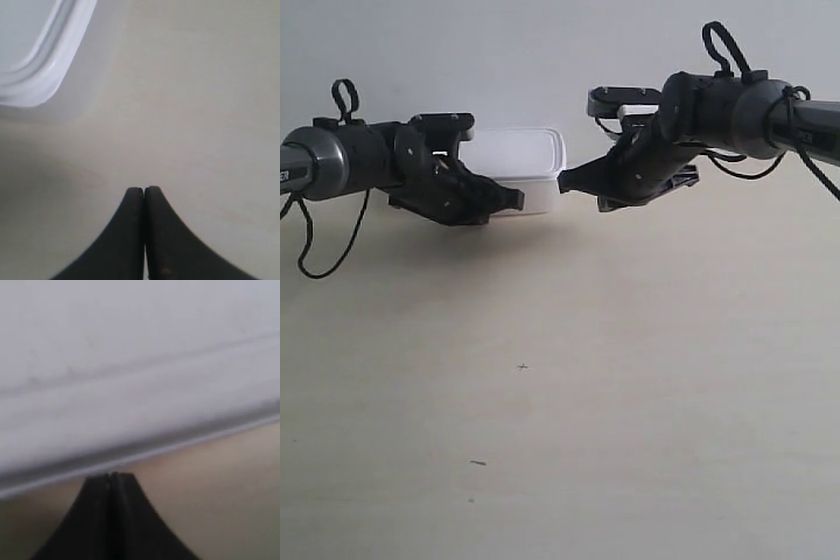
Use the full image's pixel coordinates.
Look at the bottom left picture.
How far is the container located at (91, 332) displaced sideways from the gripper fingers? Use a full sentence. Lining my fingers up with the container located at (91, 332) takes a sideways move of 0.7 centimeters left.
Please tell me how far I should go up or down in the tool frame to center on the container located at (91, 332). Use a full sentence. Aligning the fingers with the container located at (91, 332), as seen in the wrist camera, takes a vertical move of 3.5 centimeters up.
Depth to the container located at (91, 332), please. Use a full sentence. The container located at (91, 332) sits 16.3 centimeters from the camera.
